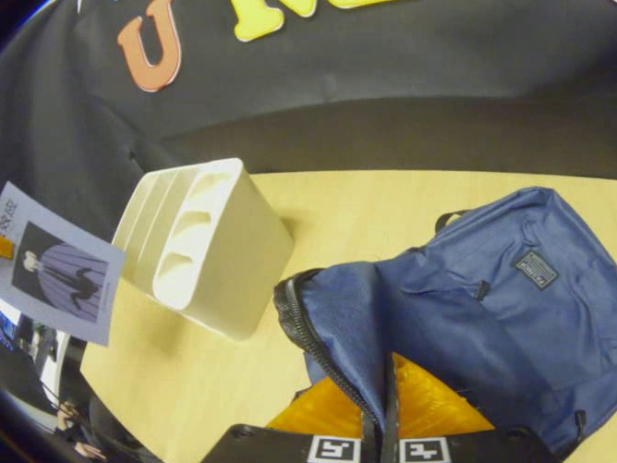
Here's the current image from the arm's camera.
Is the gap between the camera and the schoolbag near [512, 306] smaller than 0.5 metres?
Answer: yes
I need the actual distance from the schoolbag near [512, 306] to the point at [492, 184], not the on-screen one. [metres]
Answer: ~0.235 metres
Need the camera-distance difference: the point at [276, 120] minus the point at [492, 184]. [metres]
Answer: 0.141 metres, approximately.
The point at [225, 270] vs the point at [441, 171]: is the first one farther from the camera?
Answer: no
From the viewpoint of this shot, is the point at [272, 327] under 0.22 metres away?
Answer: no
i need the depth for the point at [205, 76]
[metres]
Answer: Looks like 0.516 metres.
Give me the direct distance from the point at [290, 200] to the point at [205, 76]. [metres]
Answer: I'd say 0.355 metres.
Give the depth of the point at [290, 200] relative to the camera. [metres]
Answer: 0.584 metres from the camera.
